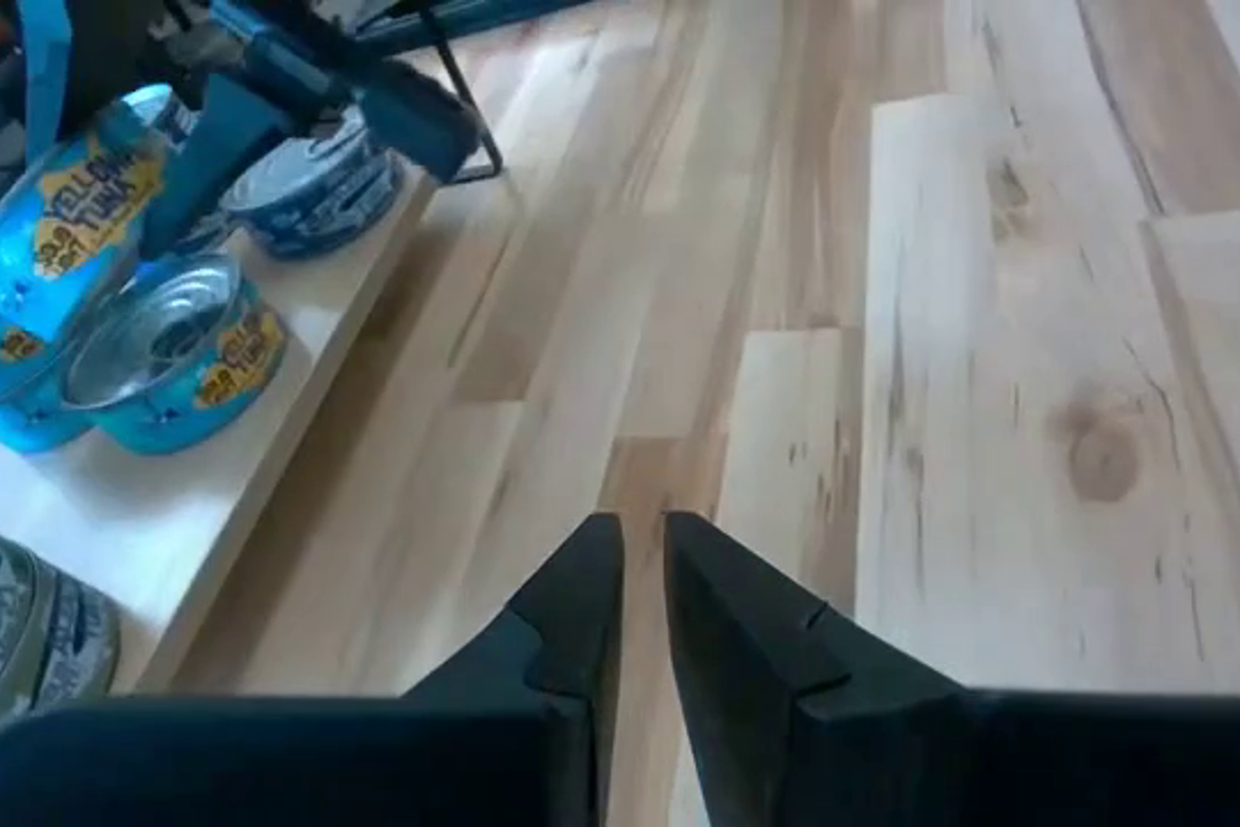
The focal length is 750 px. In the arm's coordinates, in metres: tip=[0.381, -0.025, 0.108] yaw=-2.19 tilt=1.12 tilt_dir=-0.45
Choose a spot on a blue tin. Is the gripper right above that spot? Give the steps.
Blue tin: at (175, 364)
Going straight down, the gripper lands at: (778, 783)
Offset right in the picture ~ -0.183 m
Offset up in the picture ~ 0.141 m
Picture right, in the arm's axes = (cos(yaw), sin(yaw)) = (cos(-2.19), sin(-2.19)) = (-0.580, -0.814)
Picture up, in the arm's axes = (-sin(yaw), cos(yaw)) = (0.814, -0.580)
Move = offset right * picture right + offset up * picture up = -0.183 * (-0.580, -0.814) + 0.141 * (0.814, -0.580) = (0.221, 0.067) m
New position = tip + move = (0.381, -0.025) + (0.221, 0.067) = (0.602, 0.042) m
Length of the move = sqrt(0.221**2 + 0.067**2) = 0.231 m
Lined up (within 0.02 m)? 0.231 >= 0.02, so no
